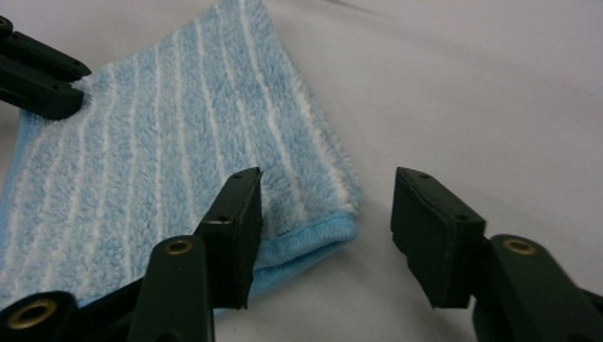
The point at 377,50 and the point at 130,91: distance in cm? Number only. 14.5
What's the range from the camera to the point at 322,66 in cm? Number only. 16.9
Is the point at 130,91 more distant from the camera than 9 cm? Yes.
Checking: how far is the point at 81,274 from my camera right now in cm? Number only. 11.1
